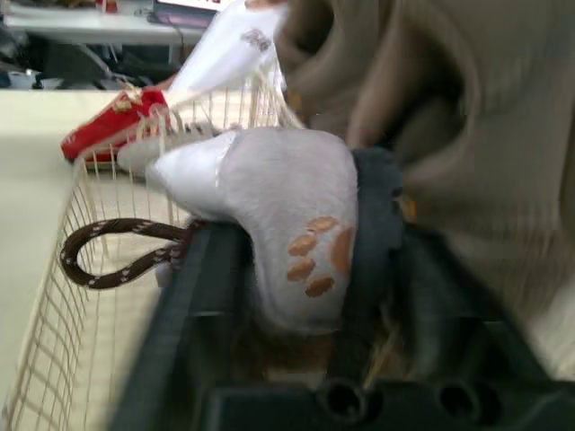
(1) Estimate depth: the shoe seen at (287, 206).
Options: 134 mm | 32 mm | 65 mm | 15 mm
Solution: 65 mm
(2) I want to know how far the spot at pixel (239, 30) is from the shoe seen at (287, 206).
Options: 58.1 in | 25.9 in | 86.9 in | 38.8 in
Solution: 38.8 in
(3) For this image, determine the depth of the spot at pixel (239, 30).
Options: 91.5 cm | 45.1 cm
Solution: 91.5 cm
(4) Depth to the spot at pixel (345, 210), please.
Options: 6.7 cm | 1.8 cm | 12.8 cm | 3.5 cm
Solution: 6.7 cm
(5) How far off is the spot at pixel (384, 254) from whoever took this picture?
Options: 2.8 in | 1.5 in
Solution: 2.8 in
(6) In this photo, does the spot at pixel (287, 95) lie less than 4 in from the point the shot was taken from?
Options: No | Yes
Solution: No
